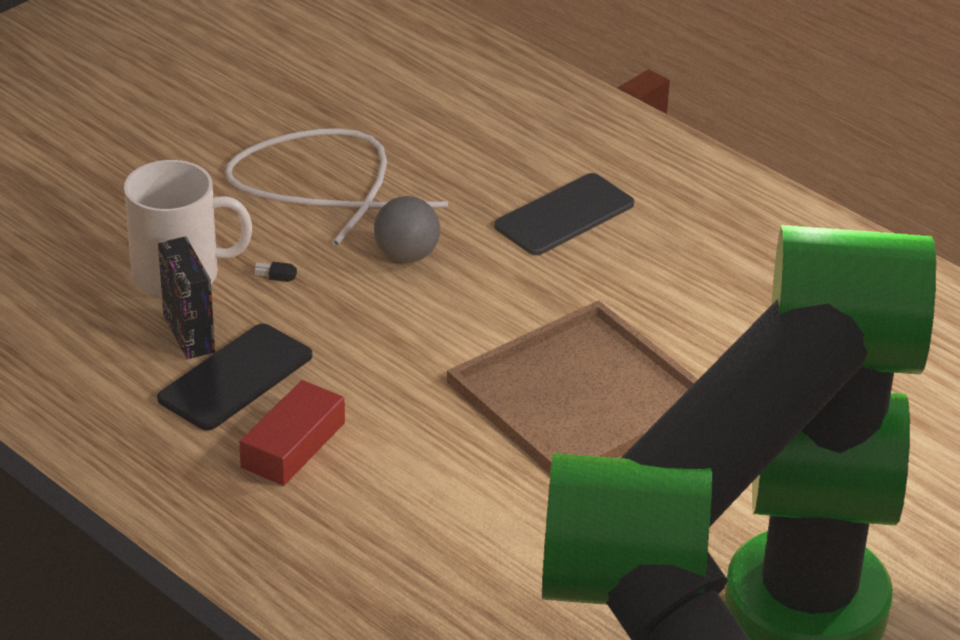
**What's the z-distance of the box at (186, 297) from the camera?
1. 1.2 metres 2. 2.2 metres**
2

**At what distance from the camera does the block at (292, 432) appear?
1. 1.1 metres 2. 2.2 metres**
2

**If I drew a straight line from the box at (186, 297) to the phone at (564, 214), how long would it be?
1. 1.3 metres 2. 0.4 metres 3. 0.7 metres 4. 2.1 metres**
2

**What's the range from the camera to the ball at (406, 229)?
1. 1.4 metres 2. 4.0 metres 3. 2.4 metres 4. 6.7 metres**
3

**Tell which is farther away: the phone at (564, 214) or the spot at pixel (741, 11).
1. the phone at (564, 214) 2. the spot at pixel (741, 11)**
2

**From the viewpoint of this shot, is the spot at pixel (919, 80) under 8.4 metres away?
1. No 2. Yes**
2

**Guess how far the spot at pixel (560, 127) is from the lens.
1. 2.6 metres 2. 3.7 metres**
1

